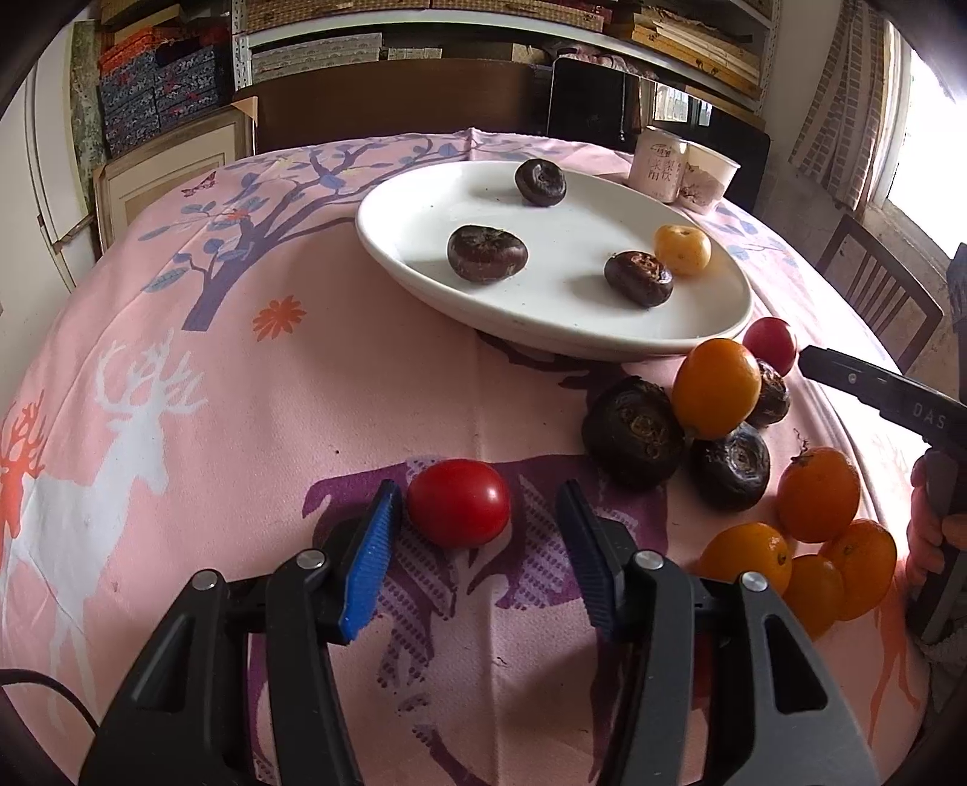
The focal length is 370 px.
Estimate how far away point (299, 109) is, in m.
0.733
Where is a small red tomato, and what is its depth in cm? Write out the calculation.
Position in the image: (459, 503)
Edge pixels: (407, 508), (510, 499)
Size in pixels = √((510 − 407)² + (508 − 499)²) = 103 px
Actual size ≈ 3.1 cm
Depth = focal length × actual size / size in pixels = 370 × 3.1 / 103 = 11.1 cm
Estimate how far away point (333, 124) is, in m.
0.798
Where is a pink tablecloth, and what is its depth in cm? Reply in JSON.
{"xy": [241, 393], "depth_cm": 14.7}
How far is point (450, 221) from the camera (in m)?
0.247
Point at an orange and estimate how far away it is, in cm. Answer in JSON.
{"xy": [715, 387], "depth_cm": 11.2}
